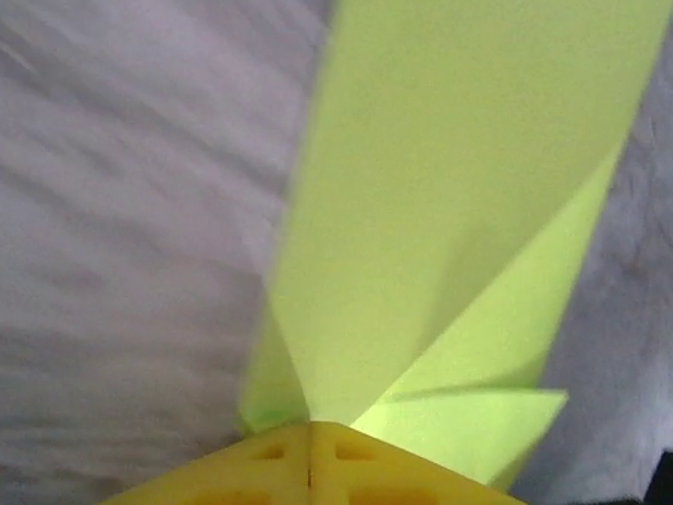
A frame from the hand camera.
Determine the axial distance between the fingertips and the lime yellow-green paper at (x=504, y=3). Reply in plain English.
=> The fingertips would draw level with the lime yellow-green paper at (x=504, y=3) after a forward move of 34mm.
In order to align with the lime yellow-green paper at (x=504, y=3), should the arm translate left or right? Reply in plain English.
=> The lime yellow-green paper at (x=504, y=3) is positioned to the gripper's right.
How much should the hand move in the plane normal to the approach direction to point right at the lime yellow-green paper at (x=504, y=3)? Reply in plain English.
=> To center the lime yellow-green paper at (x=504, y=3) on the tool axis, the gripper moves 32mm right and 65mm up.
